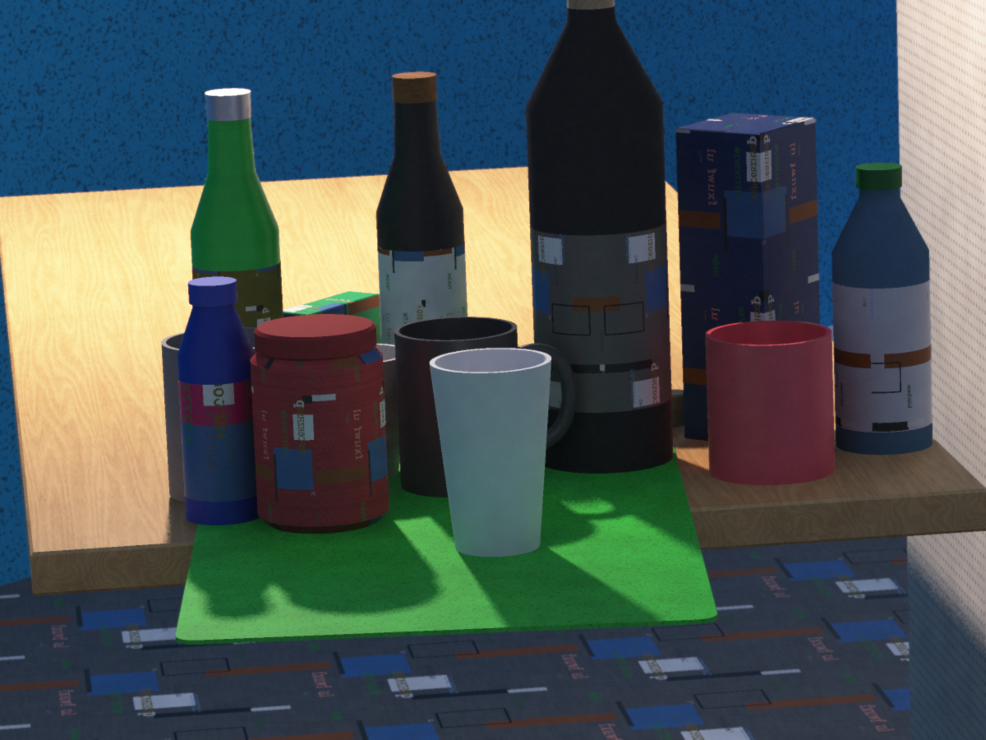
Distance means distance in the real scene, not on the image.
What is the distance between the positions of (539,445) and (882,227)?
1.117 feet

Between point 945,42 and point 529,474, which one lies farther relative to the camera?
point 945,42

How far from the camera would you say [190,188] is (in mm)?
3995

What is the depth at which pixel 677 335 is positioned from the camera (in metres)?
3.258

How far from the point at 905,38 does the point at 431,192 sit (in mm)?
1158

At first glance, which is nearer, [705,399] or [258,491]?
[258,491]

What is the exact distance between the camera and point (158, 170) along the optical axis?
6313mm

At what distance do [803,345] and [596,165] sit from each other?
17.3 cm

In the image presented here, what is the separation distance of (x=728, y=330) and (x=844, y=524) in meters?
0.165

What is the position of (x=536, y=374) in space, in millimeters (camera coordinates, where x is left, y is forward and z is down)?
(-26, 2596, 3)

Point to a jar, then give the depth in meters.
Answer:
[319,423], 2.669 meters

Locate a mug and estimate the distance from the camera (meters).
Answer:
(770, 402), 2.769 meters

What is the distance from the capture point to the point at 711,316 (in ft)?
9.475

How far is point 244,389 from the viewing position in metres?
2.710

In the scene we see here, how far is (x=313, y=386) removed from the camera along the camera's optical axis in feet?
8.741

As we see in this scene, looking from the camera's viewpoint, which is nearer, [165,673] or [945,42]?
[945,42]

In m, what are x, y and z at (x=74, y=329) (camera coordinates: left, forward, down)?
(0.321, 3.367, -0.031)

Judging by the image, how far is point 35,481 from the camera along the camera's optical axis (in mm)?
2868

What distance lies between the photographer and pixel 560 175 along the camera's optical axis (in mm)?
2785
